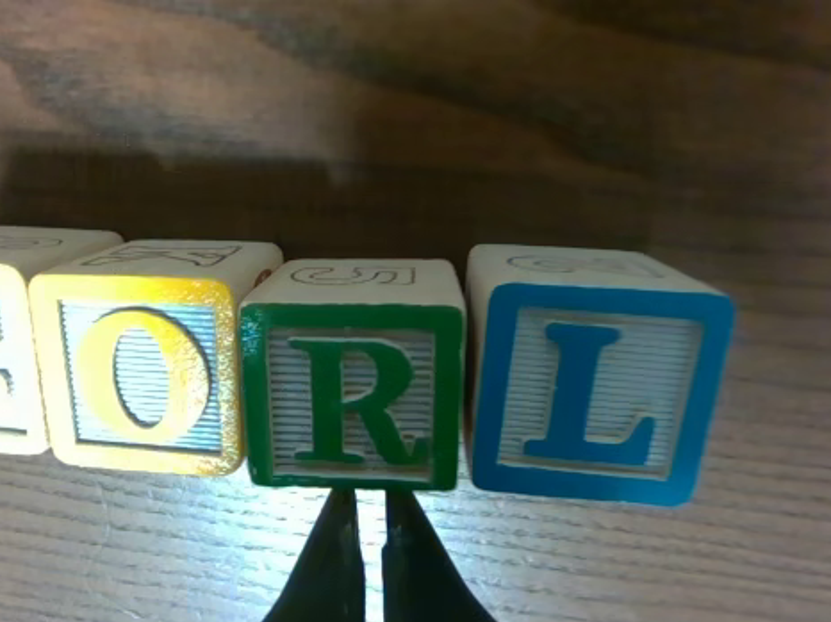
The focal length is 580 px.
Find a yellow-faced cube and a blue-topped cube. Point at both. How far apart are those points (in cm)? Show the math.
Yellow-faced cube: pixel (138, 303), depth ≈ 7.8 cm
Blue-topped cube: pixel (601, 327), depth ≈ 7.3 cm
Gap in the image plane ≈ 6.0 cm
Depth gap = 7.8 − 7.3 = 0.5 cm
Straight-line distance = √(gap in the image plane² + depth gap²) = √(6.0² + 0.5²) = 6.0 cm
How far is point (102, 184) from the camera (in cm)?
10.5
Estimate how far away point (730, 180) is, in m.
0.094
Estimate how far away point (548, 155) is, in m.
0.096
